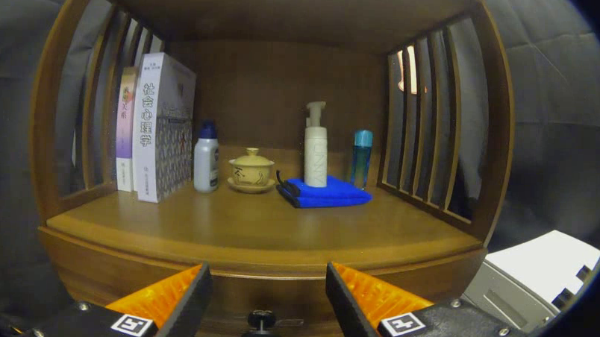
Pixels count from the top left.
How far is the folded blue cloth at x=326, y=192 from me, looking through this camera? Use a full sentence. Measured from the camera, the folded blue cloth at x=326, y=192 is 15.4 inches away.
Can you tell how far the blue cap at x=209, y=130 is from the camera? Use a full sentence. Judging by eye, the blue cap at x=209, y=130 is 14.9 inches from the camera.
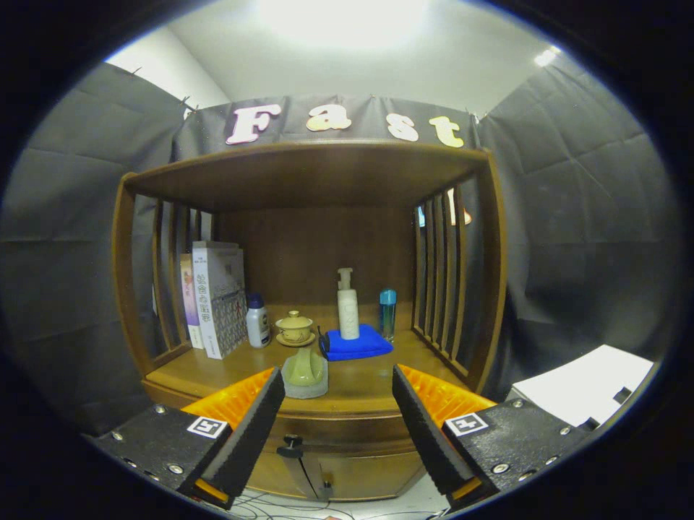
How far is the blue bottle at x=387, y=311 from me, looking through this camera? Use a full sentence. Measured from the camera, the blue bottle at x=387, y=311 is 19.5 inches away.
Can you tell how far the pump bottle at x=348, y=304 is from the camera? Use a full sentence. Judging by eye, the pump bottle at x=348, y=304 is 19.8 inches from the camera.
